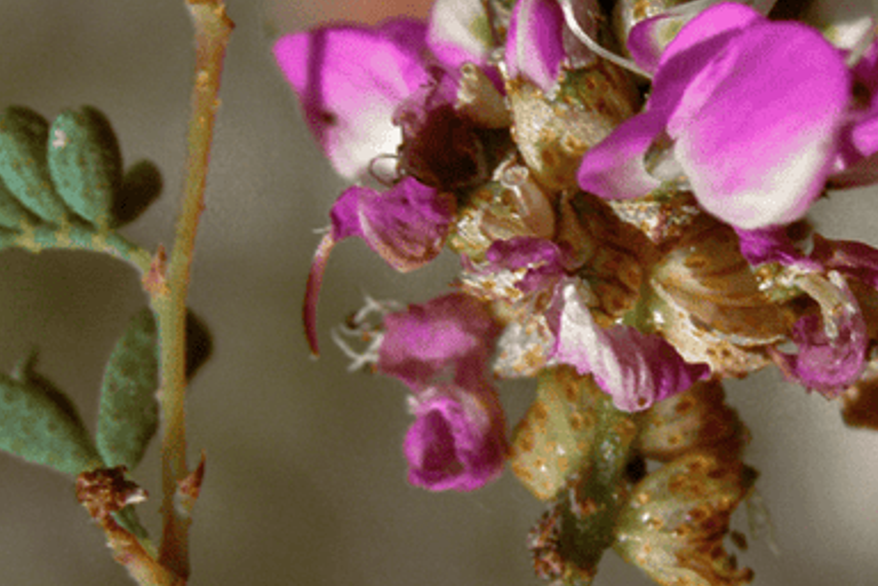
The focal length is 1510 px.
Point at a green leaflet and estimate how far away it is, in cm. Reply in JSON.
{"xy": [138, 387], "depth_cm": 3.7}
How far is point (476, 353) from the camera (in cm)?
3.6
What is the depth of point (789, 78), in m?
0.027
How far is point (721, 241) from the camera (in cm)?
3.2
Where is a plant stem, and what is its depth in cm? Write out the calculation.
Position in the image: (179, 280)
Edges: (161, 564), (211, 1)
Size in the image = sqrt((211 - 161)^2 + (564 - 1)^2) = 565 px
Real size ≈ 1.3 cm
Depth = focal length * real size / size in the image = 1510 * 1.3 / 565 = 3.5 cm
